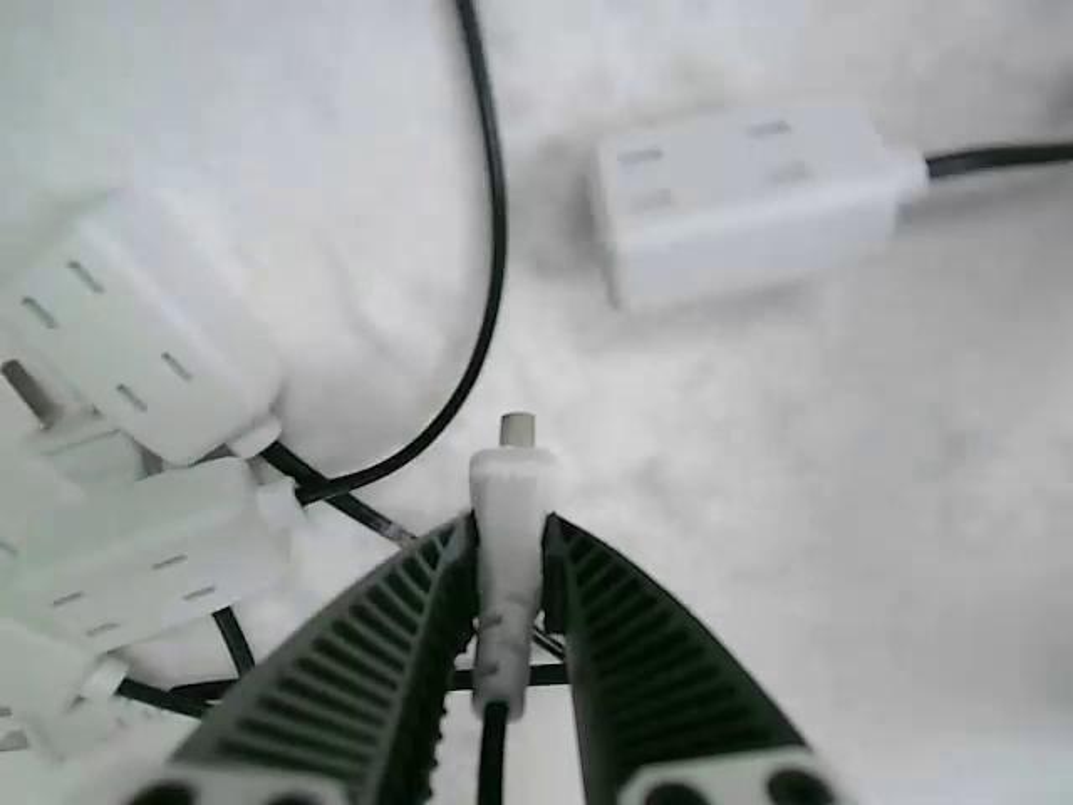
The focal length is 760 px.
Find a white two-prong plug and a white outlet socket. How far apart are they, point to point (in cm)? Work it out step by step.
White two-prong plug: pixel (510, 503), depth ~ 12.1 cm
White outlet socket: pixel (746, 192), depth ~ 12.6 cm
Difference across the image ~ 6.4 cm
Depth difference = 12.6 - 12.1 = 0.5 cm
Total distance = sqrt(difference across the image**2 + depth difference**2) = sqrt(6.4**2 + 0.5**2) = 6.4 cm
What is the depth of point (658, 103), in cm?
13.6
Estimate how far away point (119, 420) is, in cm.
14.9
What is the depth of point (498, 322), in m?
0.16
